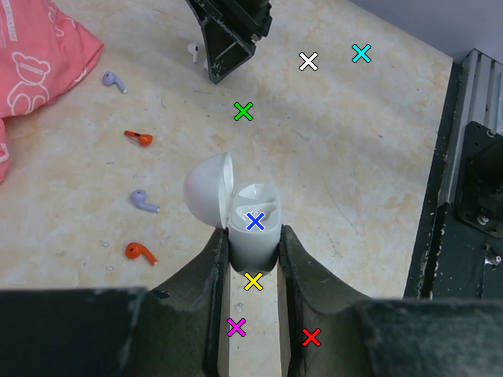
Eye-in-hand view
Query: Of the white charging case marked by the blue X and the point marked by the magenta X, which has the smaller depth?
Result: The white charging case marked by the blue X.
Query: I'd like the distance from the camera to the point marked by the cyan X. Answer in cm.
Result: Approximately 54 centimeters.
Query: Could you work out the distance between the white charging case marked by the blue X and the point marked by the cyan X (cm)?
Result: Approximately 52 centimeters.
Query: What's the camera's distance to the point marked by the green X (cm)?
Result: Approximately 43 centimeters.
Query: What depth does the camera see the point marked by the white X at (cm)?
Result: Approximately 50 centimeters.
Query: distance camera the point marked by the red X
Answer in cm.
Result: Approximately 6 centimeters.
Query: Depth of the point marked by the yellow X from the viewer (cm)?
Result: Approximately 33 centimeters.
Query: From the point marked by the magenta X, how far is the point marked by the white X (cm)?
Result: Approximately 40 centimeters.
